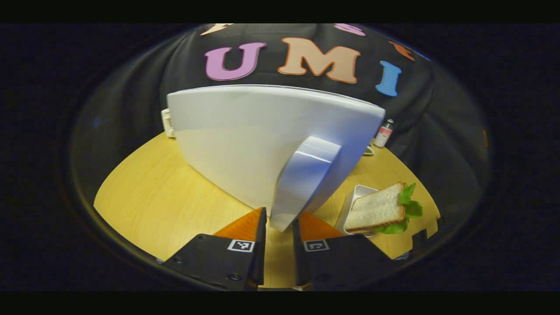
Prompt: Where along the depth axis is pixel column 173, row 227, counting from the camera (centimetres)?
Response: 19.0

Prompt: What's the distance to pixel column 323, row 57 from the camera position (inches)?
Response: 16.5

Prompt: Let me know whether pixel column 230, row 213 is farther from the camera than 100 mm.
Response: yes

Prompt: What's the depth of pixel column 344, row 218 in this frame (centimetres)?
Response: 24.4

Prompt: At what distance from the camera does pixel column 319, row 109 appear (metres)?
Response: 0.076

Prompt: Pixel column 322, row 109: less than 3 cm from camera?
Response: no

